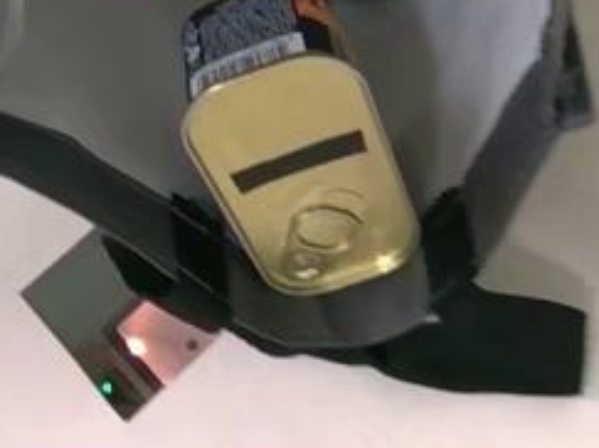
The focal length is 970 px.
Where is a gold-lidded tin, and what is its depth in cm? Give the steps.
Position in the image: (284, 136)
Opposite edges: (202, 176), (372, 110)
Size in pixels = √((372 - 202)² + (176 - 110)²) = 182 px
Physical size ≈ 5.5 cm
Depth = focal length · physical size / size in pixels = 970 · 5.5 / 182 = 29.3 cm
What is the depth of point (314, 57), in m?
0.277
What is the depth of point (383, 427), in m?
0.327
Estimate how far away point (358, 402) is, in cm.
33.2
